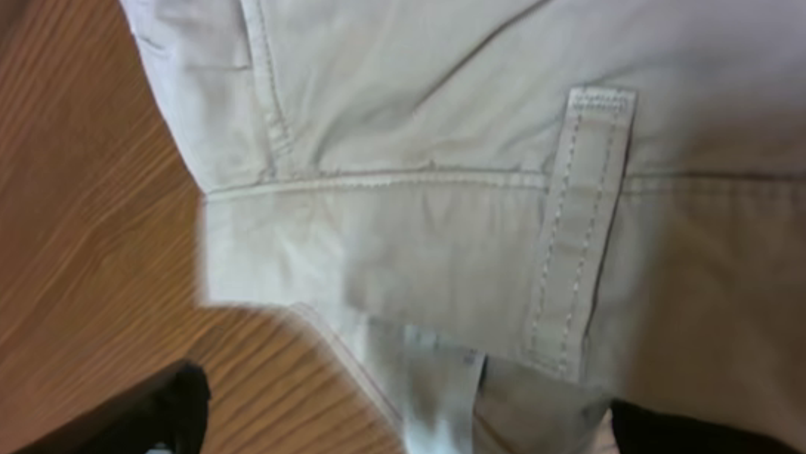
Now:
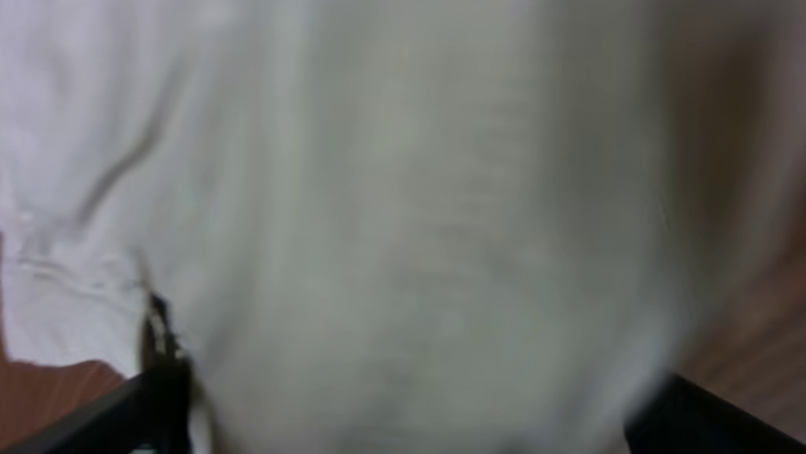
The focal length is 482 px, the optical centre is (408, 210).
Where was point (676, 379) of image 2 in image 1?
on the gripper
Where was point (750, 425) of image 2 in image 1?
on the gripper
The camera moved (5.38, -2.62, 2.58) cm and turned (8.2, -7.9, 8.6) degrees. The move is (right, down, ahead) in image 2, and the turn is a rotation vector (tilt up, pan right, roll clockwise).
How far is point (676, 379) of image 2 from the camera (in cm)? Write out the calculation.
In image 1: it moves with the camera, so can't triangulate
Depth: about 8.1 cm
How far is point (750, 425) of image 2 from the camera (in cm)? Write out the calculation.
In image 1: it moves with the camera, so can't triangulate
Depth: about 6.6 cm
